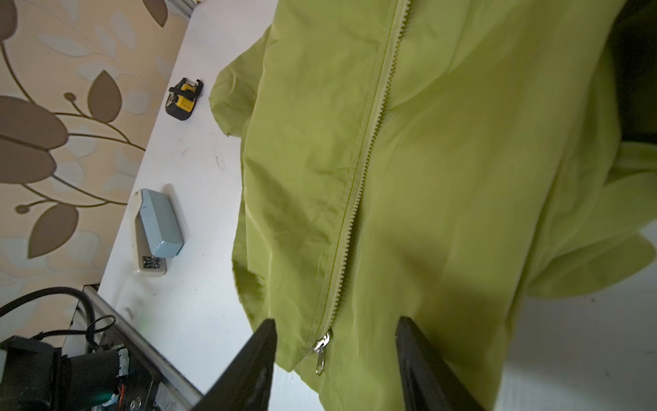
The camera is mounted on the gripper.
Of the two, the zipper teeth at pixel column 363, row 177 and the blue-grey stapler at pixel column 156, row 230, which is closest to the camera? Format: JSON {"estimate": "zipper teeth"}
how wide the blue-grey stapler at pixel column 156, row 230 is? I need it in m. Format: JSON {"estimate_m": 0.077}
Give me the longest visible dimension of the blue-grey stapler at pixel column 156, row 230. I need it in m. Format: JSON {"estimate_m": 0.141}
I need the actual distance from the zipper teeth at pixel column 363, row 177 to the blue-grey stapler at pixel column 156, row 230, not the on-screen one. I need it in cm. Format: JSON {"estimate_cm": 34.7}
